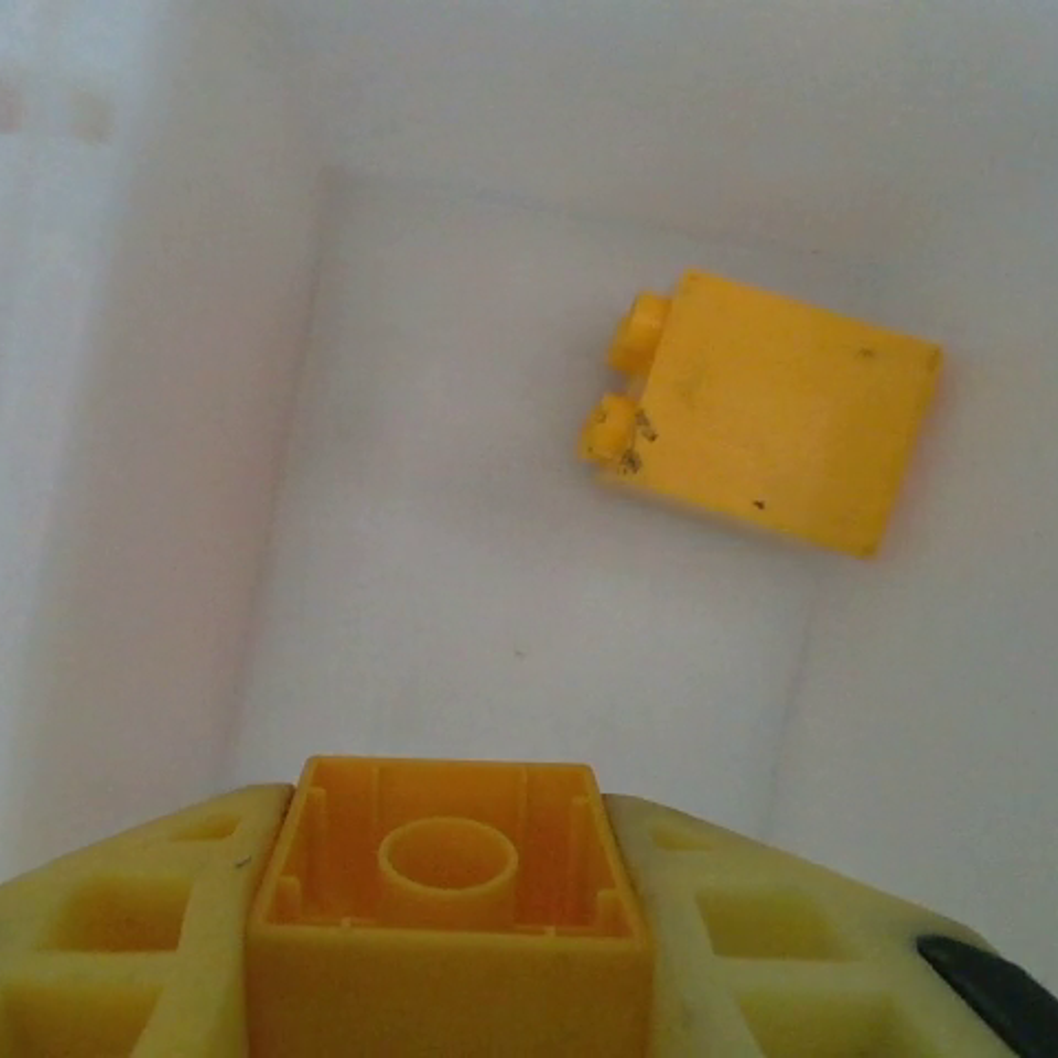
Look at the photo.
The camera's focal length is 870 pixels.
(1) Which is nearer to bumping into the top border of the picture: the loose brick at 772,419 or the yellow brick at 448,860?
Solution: the loose brick
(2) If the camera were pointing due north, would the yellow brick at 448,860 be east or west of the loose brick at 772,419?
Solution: west
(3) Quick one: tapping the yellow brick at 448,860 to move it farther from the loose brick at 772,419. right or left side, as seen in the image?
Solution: right
